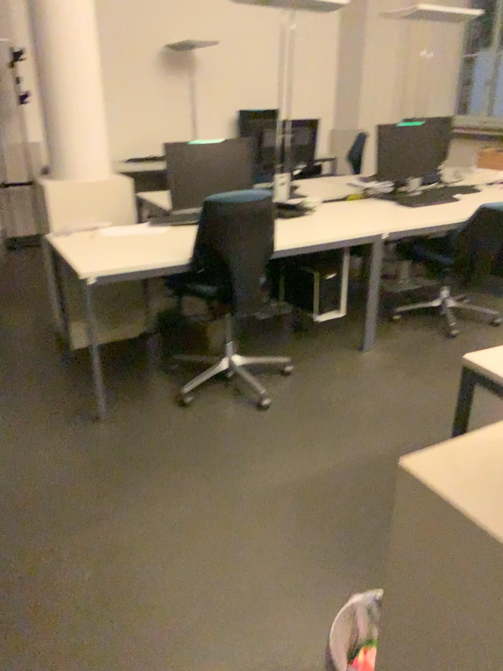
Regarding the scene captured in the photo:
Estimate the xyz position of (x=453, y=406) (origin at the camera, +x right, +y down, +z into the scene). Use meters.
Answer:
(0.98, 0.38, 2.70)

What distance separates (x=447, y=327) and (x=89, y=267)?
2290mm

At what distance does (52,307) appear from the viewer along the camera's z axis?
3.27m

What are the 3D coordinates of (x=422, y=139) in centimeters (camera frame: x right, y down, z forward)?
(116, -128, 377)

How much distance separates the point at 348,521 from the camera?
2.00m

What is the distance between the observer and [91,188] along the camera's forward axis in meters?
3.13

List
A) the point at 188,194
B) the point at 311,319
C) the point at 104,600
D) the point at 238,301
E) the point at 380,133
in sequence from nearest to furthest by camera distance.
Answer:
the point at 104,600, the point at 238,301, the point at 188,194, the point at 311,319, the point at 380,133

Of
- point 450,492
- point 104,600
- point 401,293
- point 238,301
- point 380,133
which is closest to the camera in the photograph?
point 450,492

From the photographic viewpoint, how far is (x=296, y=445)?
243 cm

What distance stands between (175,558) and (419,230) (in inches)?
88.0

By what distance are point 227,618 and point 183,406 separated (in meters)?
1.24

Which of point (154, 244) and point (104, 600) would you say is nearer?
point (104, 600)

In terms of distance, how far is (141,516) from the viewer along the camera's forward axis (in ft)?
6.65

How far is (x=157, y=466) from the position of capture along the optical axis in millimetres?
2305

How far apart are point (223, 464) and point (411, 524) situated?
165 cm

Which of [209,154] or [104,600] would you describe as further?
[209,154]

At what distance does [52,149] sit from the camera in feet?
10.1

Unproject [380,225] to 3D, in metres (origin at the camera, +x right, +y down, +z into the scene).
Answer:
(0.73, -0.58, 3.14)

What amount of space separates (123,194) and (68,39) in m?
0.82

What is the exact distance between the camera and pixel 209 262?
2633mm

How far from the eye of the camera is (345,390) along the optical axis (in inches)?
113

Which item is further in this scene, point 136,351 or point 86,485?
point 136,351

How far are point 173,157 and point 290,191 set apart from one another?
993 mm
